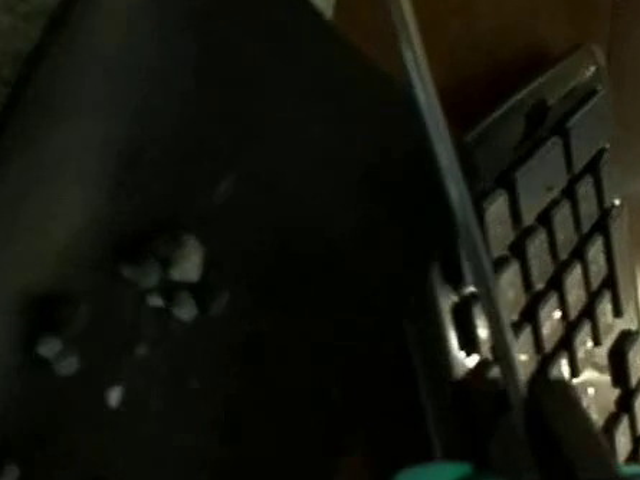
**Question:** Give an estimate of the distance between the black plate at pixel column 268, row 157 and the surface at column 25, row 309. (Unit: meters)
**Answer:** roughly 0.057 m

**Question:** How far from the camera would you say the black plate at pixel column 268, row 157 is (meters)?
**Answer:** 0.197 m or so.

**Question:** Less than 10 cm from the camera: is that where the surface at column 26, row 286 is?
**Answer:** No

